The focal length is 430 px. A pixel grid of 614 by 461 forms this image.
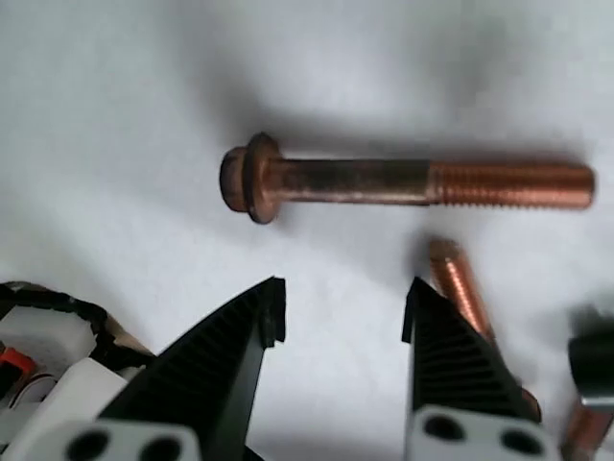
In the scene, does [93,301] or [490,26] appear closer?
[490,26]

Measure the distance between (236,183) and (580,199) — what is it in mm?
74

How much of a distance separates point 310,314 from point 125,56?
96mm

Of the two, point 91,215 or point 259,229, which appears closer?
point 259,229

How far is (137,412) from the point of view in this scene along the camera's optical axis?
82 mm

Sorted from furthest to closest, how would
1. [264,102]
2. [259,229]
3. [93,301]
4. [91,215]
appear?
[93,301] > [91,215] > [259,229] > [264,102]

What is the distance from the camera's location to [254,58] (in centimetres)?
9.6

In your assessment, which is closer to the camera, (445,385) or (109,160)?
(445,385)

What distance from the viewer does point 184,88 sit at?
0.107 meters

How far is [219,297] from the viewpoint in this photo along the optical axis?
0.536 feet

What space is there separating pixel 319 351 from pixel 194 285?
0.176 feet

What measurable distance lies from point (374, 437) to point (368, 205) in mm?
132

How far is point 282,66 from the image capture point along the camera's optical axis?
3.77 inches

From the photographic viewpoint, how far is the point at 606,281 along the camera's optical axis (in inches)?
4.10

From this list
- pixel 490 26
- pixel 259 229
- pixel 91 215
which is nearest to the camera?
pixel 490 26

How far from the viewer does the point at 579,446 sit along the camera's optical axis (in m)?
0.134

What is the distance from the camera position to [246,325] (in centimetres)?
10.9

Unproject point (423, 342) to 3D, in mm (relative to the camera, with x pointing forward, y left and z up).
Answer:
(100, -27, -26)

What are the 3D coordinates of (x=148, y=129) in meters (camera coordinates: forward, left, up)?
(0.120, 0.044, 0.028)

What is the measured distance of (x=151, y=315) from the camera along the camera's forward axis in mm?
189

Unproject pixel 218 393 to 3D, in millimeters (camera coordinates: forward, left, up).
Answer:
(87, 18, -33)

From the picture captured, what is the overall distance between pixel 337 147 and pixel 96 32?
64mm

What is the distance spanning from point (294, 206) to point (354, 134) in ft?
0.096
